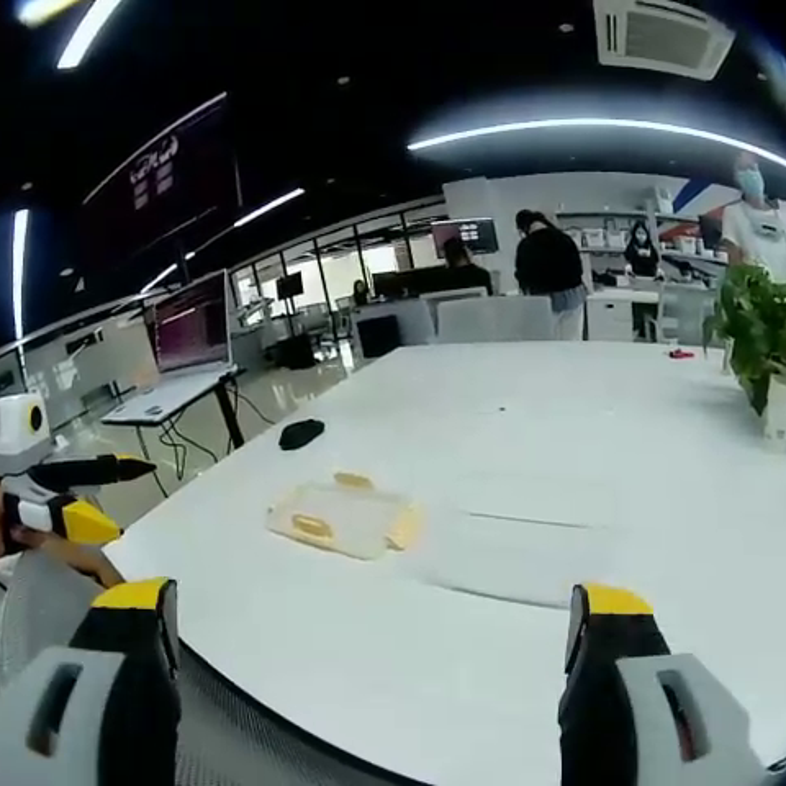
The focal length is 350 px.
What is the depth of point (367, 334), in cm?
454.7
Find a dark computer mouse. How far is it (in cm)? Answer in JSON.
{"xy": [302, 433], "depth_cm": 66.9}
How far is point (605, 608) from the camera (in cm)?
7.5
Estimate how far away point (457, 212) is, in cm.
439.7
